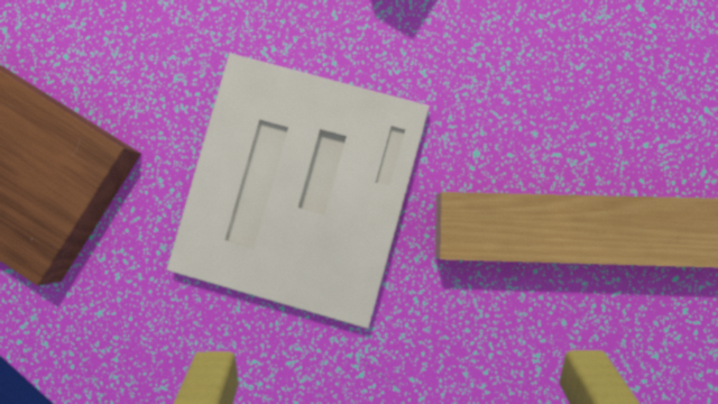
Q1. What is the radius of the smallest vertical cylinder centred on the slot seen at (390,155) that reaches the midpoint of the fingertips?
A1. 68 mm

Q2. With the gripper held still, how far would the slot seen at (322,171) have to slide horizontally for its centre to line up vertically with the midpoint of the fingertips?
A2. 69 mm

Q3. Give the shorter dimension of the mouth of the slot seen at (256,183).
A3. 16 mm

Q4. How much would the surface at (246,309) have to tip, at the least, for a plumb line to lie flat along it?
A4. 90 degrees

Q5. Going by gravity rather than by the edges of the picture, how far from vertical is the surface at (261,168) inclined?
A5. 90 degrees

